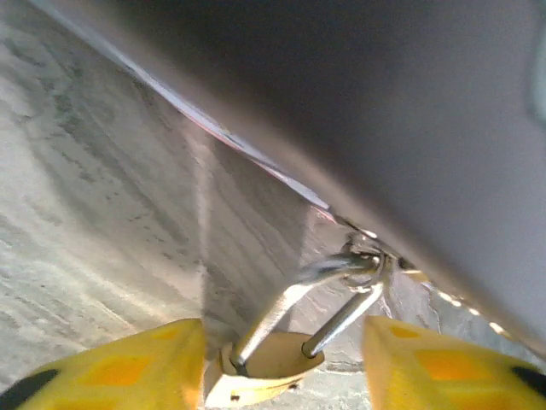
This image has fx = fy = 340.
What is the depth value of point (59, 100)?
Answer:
2.8 in
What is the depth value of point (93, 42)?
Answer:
2.7 in
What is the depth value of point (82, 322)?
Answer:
3.4 in
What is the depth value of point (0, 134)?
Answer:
2.7 in
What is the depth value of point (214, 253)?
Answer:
3.8 in
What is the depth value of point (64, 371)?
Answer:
2.5 in
